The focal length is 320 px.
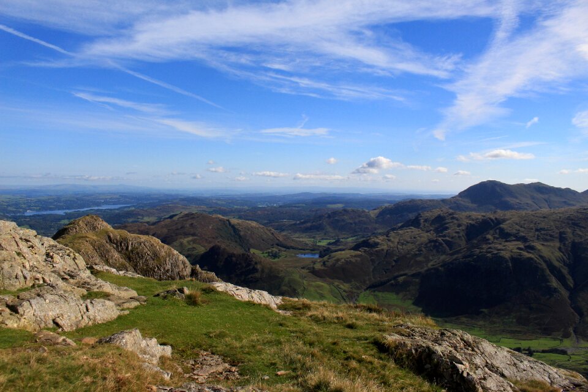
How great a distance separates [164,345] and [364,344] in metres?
10.4

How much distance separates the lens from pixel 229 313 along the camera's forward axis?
914 inches

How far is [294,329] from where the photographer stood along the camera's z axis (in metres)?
20.4

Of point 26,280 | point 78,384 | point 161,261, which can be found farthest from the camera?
point 161,261

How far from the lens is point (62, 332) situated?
15414 millimetres

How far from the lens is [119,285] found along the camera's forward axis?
2836 centimetres

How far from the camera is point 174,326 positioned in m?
18.5

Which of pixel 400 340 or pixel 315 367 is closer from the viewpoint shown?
pixel 315 367

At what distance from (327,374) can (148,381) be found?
258 inches

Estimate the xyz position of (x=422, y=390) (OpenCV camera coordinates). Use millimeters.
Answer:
(5447, 8216, 13406)

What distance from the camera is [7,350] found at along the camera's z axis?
10.9 m

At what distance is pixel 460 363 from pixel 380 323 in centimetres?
905

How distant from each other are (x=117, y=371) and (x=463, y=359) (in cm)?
1520

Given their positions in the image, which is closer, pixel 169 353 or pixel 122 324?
pixel 169 353

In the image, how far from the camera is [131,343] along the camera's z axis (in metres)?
13.6

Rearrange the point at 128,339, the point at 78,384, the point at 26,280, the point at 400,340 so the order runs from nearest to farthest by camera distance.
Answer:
1. the point at 78,384
2. the point at 128,339
3. the point at 400,340
4. the point at 26,280

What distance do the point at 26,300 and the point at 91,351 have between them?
762cm

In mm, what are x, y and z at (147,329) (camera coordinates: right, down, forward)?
(-8157, 7439, 17719)

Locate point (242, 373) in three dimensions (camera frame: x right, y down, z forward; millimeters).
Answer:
(-2248, 7701, 13781)

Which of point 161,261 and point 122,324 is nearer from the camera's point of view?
point 122,324

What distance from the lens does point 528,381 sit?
57.7ft

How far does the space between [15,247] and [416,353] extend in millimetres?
27874

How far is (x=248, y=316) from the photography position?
23000 mm
